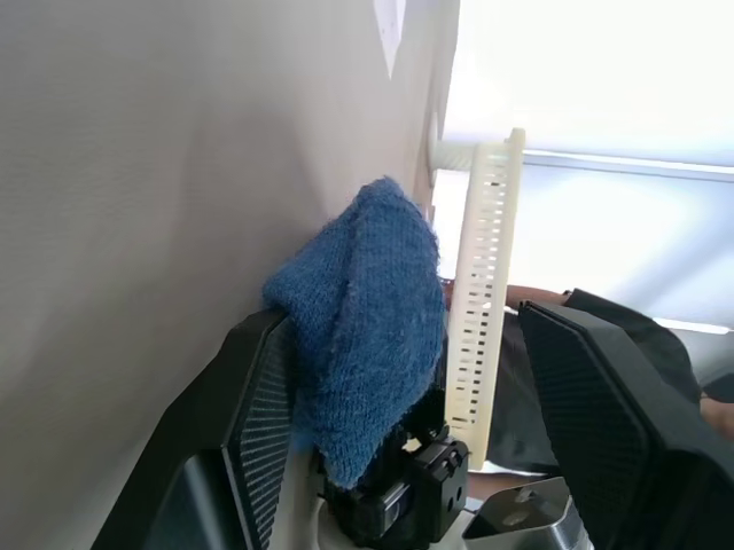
The sock @ (360, 334) or the spot at (669, 508), which one's closer?
The spot at (669, 508) is closest.
Which is further off, the spot at (406, 389) or the spot at (205, 312)?
It's the spot at (406, 389).
Which has the larger distance to the camera, the spot at (251, 383) or the spot at (358, 209)?
The spot at (358, 209) is further.
dist the sock @ (360, 334) to the spot at (205, 312)? Roughly is fine.
My estimate is 3 cm.
Which is nearest the camera out of the spot at (293, 305) and the spot at (450, 499)?
The spot at (293, 305) is nearer.
